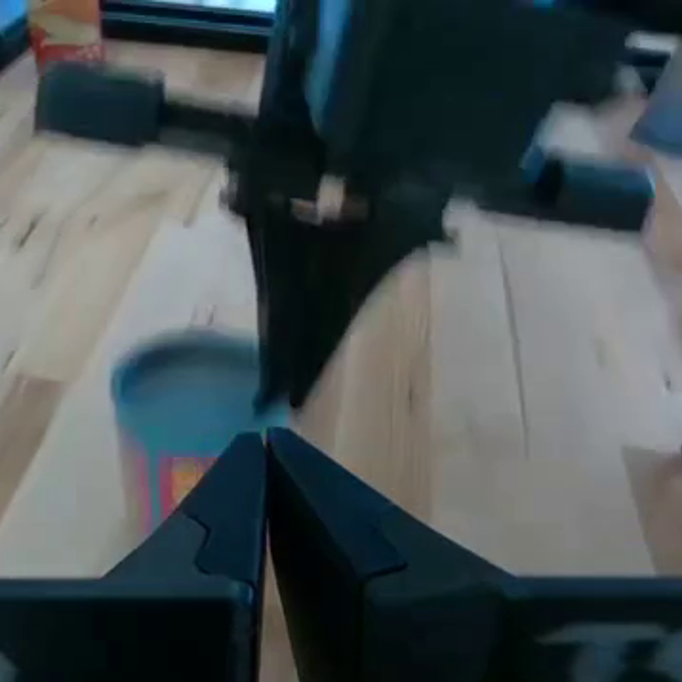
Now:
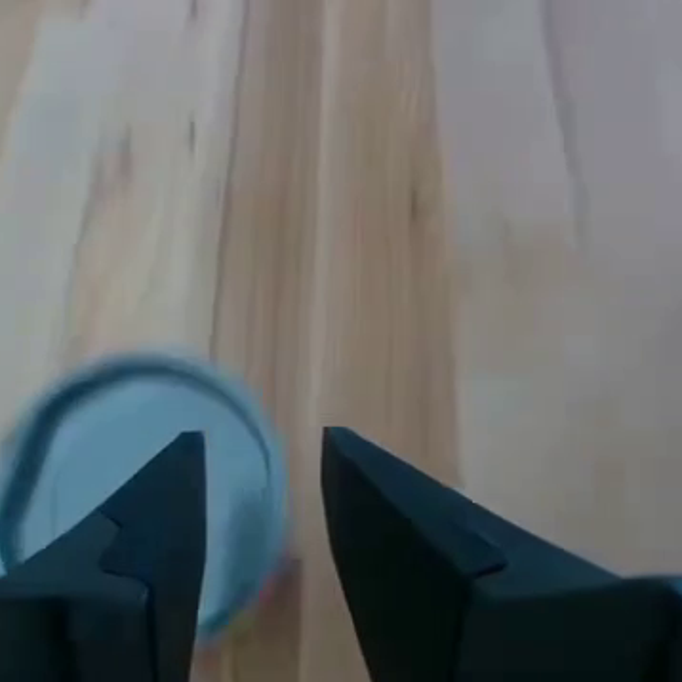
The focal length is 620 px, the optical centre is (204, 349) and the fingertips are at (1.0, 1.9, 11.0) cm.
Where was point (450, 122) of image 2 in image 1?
[440, 349]
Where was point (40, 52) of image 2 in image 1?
[157, 245]
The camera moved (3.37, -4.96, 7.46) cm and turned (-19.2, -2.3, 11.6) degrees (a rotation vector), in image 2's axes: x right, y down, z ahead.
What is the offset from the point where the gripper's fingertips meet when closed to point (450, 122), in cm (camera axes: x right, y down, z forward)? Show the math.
In image 1: (440, 349)
Lens distortion: small
Corrected for the turn = (440, 349) rotated by (19.2, 2.3, -11.6) degrees = (460, 76)
Shift in y = 76 − 122 = -46 px
Pixels from centre = 76 − 349 = -273 px
Depth = (focal length × move down − pixels from centre × move ahead) / shift = (620 × (-4.96) − (-273) × 7.46) / (-46) = (-3075.2 − (-2036.58)) / (-46) = -1038.62 / (-46) = 22.6 cm
Right of the camera ≈ 9.1 cm
Down from the camera ≈ -8.4 cm
From the fingertips = (right, down, depth) − fingertips = (9.1, -8.4, 22.6) − (1.0, 1.9, 11.0) = (8.1, -10.3, 11.6) cm
Would the fingertips close on that exact spot? no
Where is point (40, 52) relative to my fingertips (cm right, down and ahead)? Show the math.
In image 1: (157, 245)
Lens distortion: small
Corrected for the turn = (157, 245) rotated by (19.2, 2.3, -11.6) degrees = (133, 23)
Shift in x = 133 − 40 = 93 px
Pixels from centre = 133 − 204 = -71 px
Depth = (focal length × move right − pixels from centre × move ahead) / shift = (620 × 3.37 − (-71) × 7.46) / 93 = (2089.4 − (-529.66)) / 93 = 2619.06 / 93 = 28.2 cm
Right of the camera ≈ -7.5 cm
Down from the camera ≈ -13.7 cm
From the fingertips = (right, down, depth) − fingertips = (-7.5, -13.7, 28.2) − (1.0, 1.9, 11.0) = (-8.5, -15.6, 17.2) cm
Would the fingertips close on that exact spot? no
